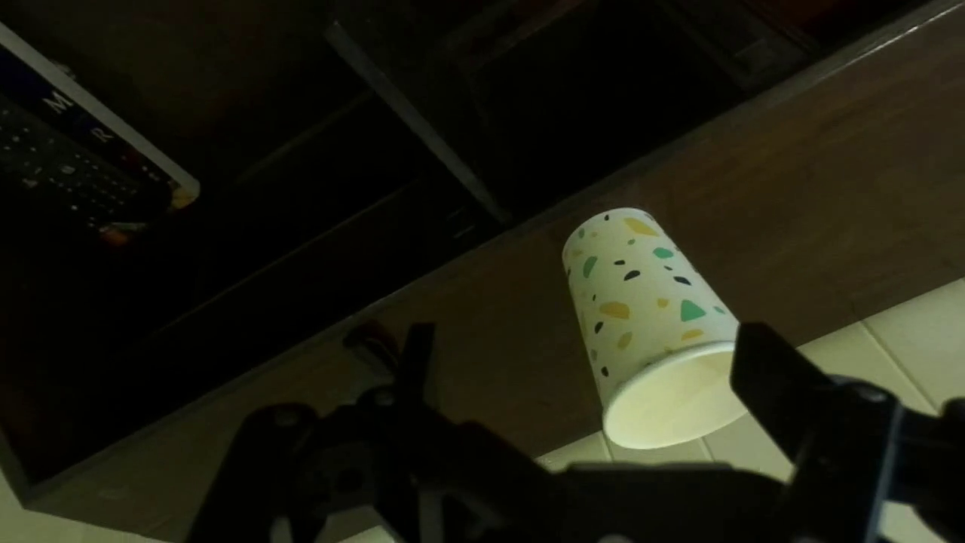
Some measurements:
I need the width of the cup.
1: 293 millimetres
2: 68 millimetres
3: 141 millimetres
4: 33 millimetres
2
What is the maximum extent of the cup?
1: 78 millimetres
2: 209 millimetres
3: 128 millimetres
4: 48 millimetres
3
